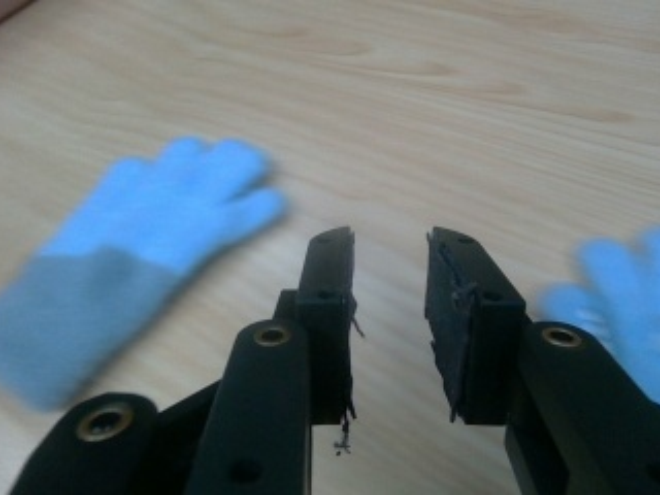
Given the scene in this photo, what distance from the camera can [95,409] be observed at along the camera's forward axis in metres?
0.061

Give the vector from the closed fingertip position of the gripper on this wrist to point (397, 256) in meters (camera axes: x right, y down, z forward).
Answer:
(0.013, -0.005, 0.060)

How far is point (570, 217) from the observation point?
172 millimetres

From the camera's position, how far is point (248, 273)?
0.581 feet

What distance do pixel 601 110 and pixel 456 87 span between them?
0.066m

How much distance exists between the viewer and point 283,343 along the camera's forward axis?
0.072 m

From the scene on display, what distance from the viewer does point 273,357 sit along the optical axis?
68 mm

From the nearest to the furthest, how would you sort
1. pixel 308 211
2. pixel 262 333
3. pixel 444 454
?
pixel 262 333 → pixel 444 454 → pixel 308 211

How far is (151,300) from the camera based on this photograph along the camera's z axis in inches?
6.57

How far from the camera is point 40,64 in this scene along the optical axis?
275 millimetres

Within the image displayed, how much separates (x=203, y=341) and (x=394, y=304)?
71 mm

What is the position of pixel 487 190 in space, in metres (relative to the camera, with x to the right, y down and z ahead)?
(0.066, -0.024, 0.184)

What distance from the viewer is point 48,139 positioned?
9.32 inches

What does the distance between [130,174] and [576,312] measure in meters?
0.190

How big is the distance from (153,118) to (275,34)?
0.087 meters

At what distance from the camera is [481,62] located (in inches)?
8.92

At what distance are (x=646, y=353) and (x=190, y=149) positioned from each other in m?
0.195

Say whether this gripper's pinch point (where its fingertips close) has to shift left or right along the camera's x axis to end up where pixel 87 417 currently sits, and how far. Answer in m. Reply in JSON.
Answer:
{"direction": "left", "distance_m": 0.045}

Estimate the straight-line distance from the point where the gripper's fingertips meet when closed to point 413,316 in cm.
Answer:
5.2

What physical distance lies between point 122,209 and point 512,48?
0.677 feet

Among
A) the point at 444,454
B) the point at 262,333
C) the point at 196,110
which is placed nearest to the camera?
the point at 262,333

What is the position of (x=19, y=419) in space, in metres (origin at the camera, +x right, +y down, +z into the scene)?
(-0.108, 0.060, 0.158)

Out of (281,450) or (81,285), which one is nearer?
(281,450)

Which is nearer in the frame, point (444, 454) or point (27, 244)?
point (444, 454)

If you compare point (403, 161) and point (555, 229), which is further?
point (403, 161)

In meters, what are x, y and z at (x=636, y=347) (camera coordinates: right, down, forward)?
(0.095, 0.031, 0.134)

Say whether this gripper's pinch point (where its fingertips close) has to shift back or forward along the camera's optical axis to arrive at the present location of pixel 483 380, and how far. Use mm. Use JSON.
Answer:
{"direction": "back", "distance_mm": 34}
